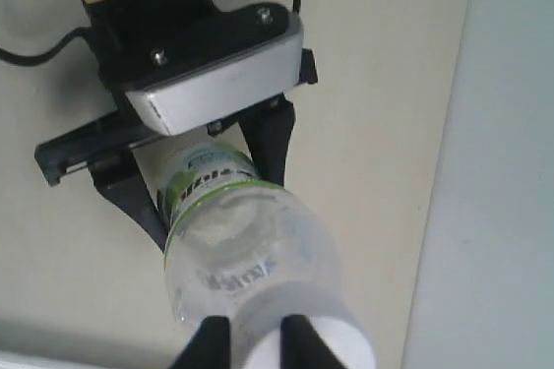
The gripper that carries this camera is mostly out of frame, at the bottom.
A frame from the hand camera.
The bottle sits 3.7 cm from the gripper's fingertips.
